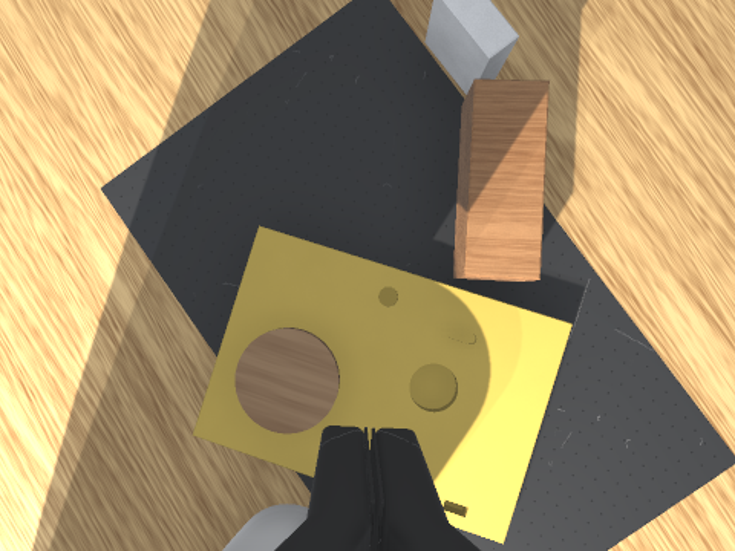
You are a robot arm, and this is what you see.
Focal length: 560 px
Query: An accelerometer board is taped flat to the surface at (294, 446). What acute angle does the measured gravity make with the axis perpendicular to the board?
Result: Roughly 0 deg.
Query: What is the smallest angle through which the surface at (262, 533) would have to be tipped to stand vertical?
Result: Roughly 5 deg.
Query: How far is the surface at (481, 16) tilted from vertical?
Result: Roughly 90 deg.
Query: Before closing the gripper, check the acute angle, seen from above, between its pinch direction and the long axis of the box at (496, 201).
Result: Roughly 89 deg.
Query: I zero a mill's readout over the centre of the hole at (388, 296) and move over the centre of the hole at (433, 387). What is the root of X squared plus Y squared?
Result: Roughly 5 cm.
